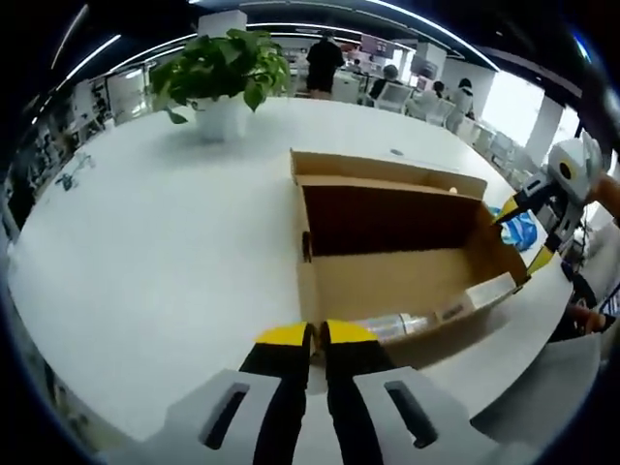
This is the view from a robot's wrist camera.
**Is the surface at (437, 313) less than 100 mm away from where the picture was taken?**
Nope

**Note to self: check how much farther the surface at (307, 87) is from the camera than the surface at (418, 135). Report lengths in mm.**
1597

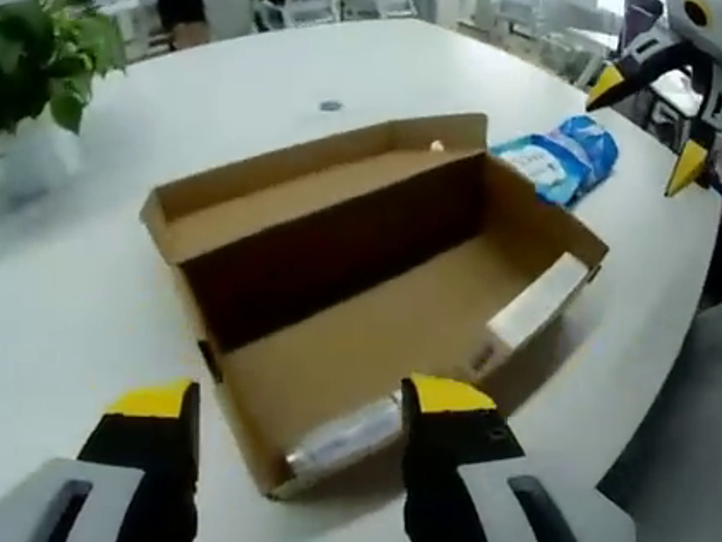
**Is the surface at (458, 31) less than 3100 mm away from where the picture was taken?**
Nope

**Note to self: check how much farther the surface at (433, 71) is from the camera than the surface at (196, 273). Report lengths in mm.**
475

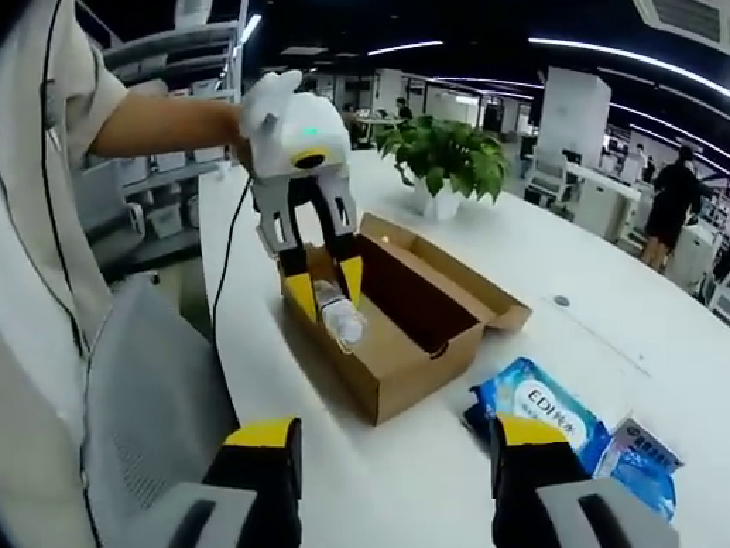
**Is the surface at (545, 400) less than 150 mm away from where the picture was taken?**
Nope

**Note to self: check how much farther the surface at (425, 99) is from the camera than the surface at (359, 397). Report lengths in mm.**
5497

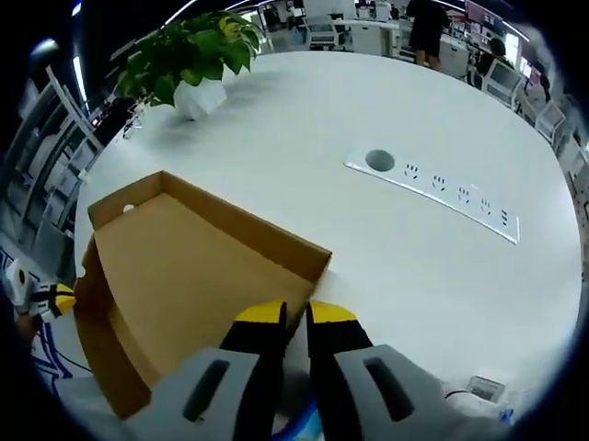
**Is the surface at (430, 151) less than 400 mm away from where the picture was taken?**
Yep

